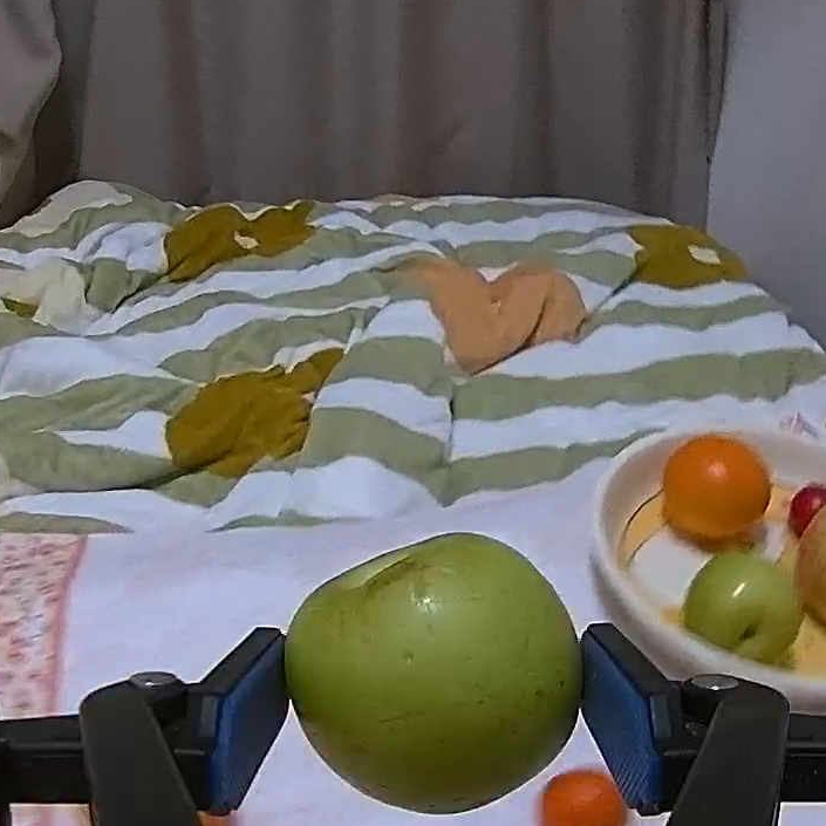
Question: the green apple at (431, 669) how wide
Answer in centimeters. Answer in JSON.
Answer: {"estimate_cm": 4.7}

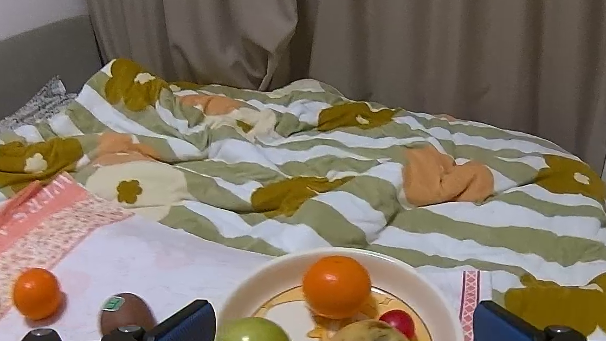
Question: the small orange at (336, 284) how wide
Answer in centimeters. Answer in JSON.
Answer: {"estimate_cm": 5.6}

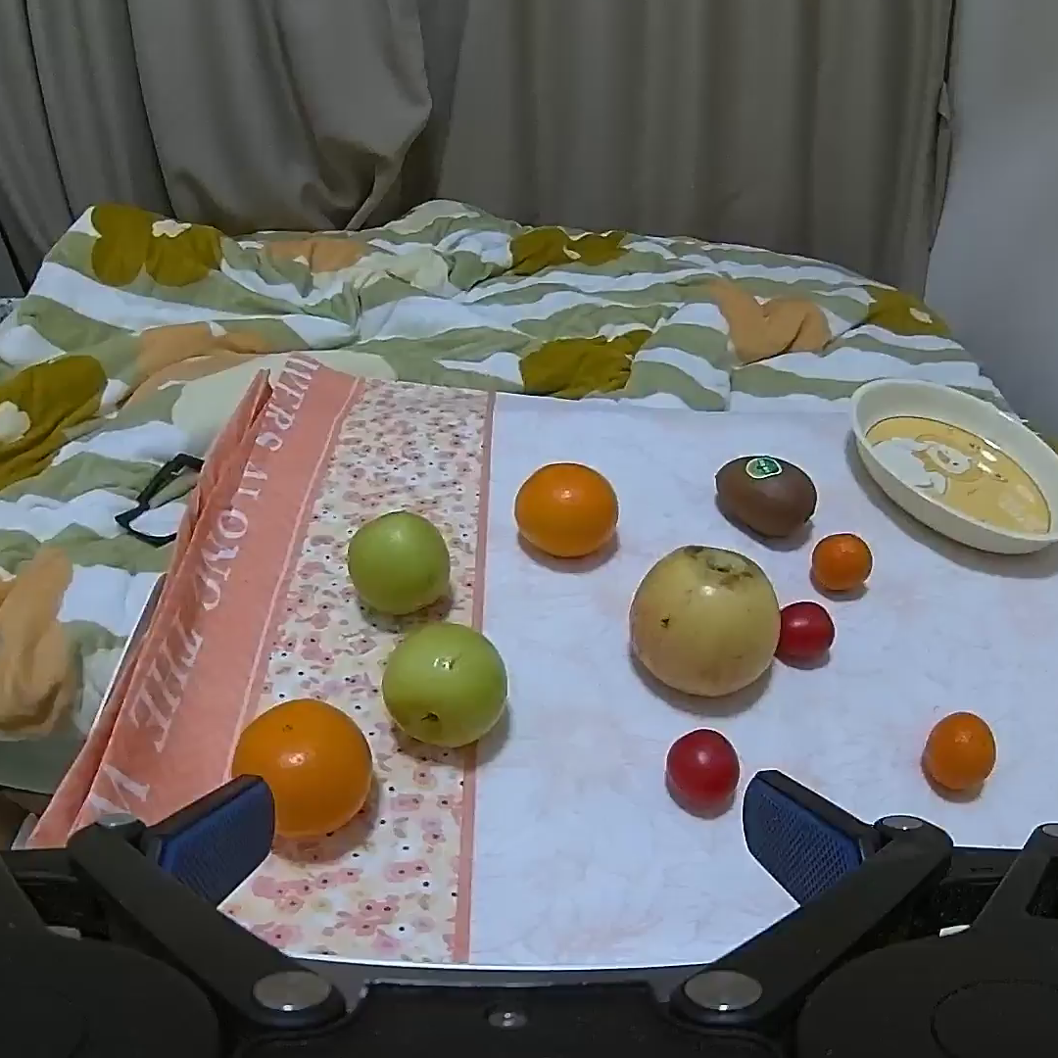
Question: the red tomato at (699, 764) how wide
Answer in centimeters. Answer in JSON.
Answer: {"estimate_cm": 3.1}

